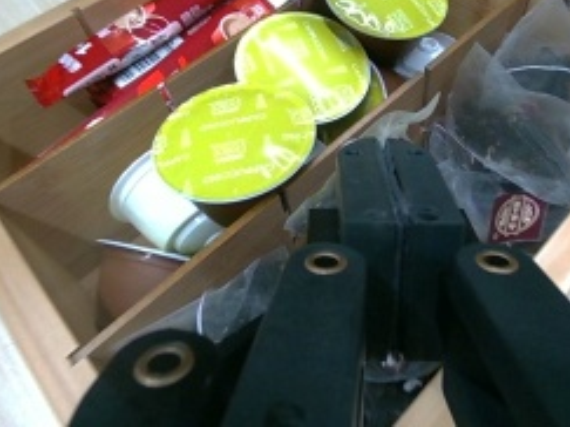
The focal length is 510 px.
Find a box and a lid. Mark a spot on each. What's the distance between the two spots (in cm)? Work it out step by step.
Box: pixel (22, 200), depth ≈ 17.2 cm
Lid: pixel (233, 141), depth ≈ 16.1 cm
Gap in the image plane ≈ 7.7 cm
Depth gap = 17.2 − 16.1 = 1.1 cm
Total distance = √(gap in the image plane² + depth gap²) = √(7.7² + 1.1²) = 7.8 cm
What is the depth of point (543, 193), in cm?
15.9
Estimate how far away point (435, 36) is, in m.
0.252
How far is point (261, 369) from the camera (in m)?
0.053
